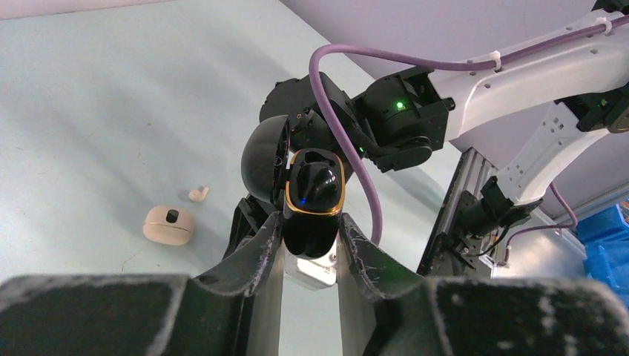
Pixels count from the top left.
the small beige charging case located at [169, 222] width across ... 0.053 metres.
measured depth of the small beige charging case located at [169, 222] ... 0.366 metres.
